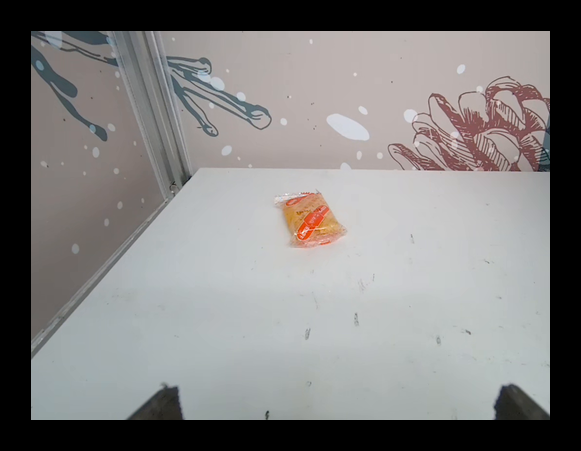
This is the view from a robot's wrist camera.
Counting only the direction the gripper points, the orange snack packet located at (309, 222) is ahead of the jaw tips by 9.3 inches.
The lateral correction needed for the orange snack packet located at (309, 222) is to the left.
